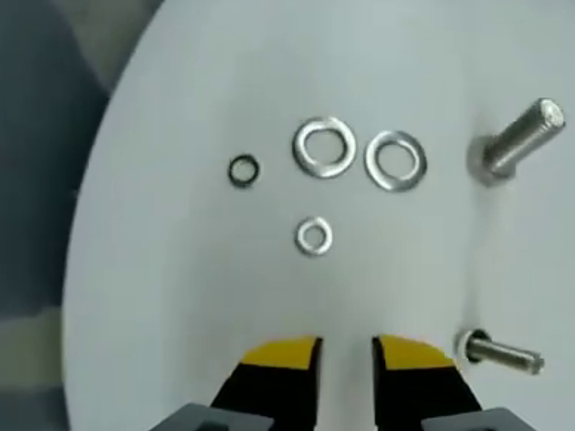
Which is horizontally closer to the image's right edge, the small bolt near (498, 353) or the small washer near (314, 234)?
the small bolt
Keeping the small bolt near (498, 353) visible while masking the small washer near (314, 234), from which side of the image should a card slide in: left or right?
left
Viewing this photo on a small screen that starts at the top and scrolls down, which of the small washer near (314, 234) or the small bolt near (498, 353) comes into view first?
the small washer
